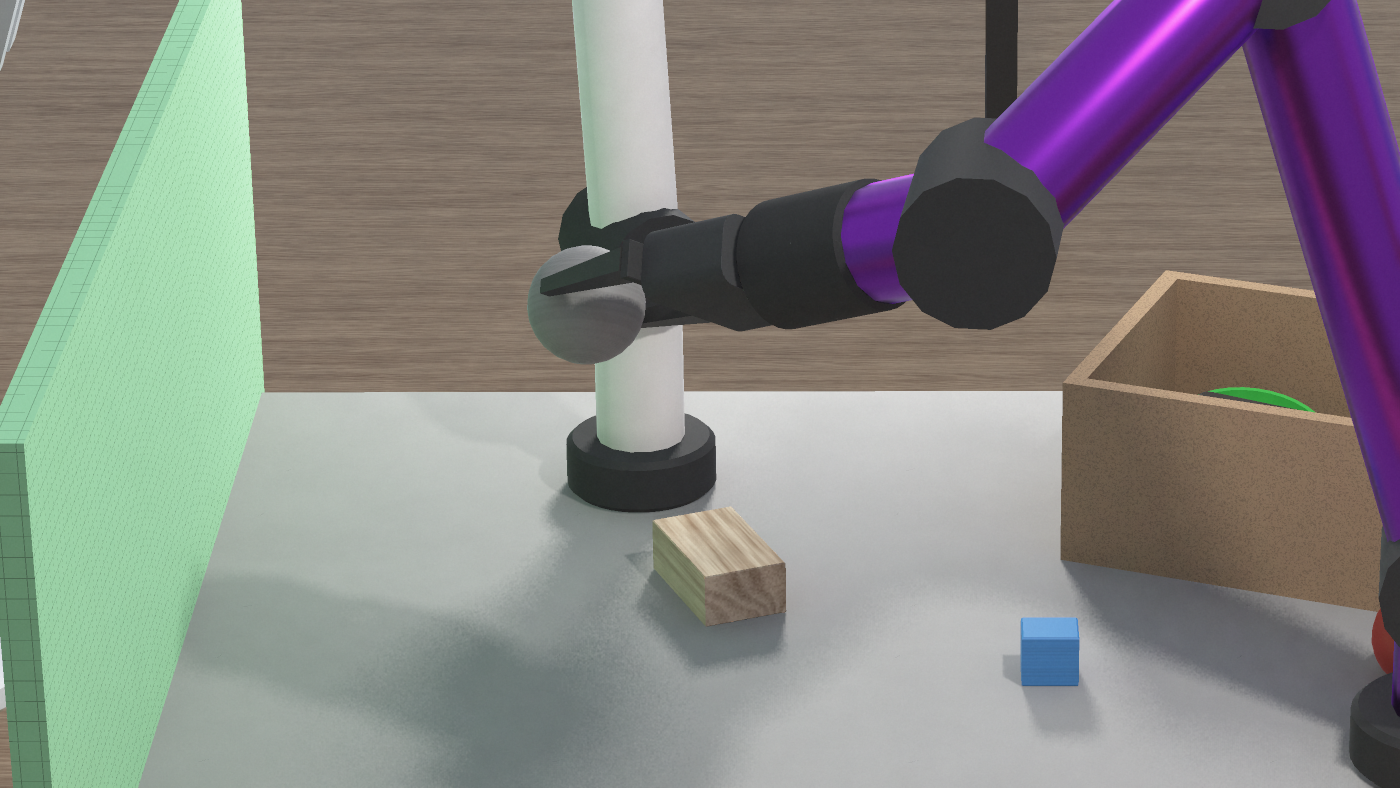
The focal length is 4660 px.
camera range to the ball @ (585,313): 2.59m
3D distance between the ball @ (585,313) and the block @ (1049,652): 0.36m
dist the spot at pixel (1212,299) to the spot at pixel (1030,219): 0.66m
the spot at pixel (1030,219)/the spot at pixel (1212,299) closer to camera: the spot at pixel (1030,219)
